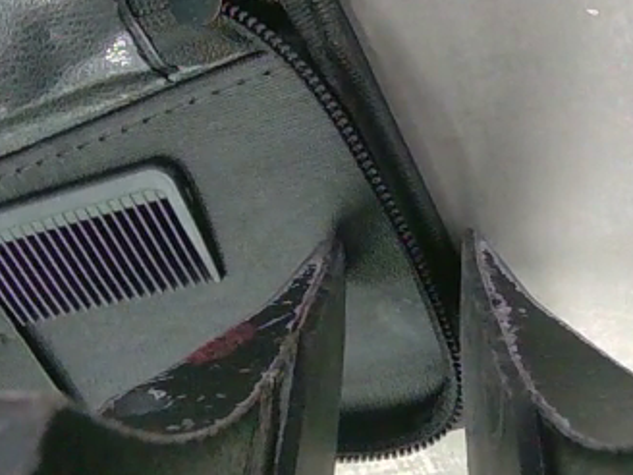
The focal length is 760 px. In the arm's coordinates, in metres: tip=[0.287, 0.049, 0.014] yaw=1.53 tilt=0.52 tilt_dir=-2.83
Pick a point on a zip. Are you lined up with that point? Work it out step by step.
Zip: pixel (446, 331)
Going straight down, the gripper lands at: (403, 251)
Offset right in the picture ≈ 0.010 m
Offset up in the picture ≈ -0.016 m
Picture right, in the arm's axes = (cos(yaw), sin(yaw)) = (cos(1.53), sin(1.53)) = (0.041, 0.999)
Picture up, in the arm's axes = (-sin(yaw), cos(yaw)) = (-0.999, 0.041)
Move = offset right × picture right + offset up × picture up = 0.010 × (0.041, 0.999) + (-0.016) × (-0.999, 0.041) = (0.016, 0.009) m
Goal = tip + move = (0.287, 0.049) + (0.016, 0.009) = (0.303, 0.058) m
Distance to move = √(0.016² + 0.009²) = 0.018 m
Lined up (within 0.02 m)? 0.018 < 0.02, so yes
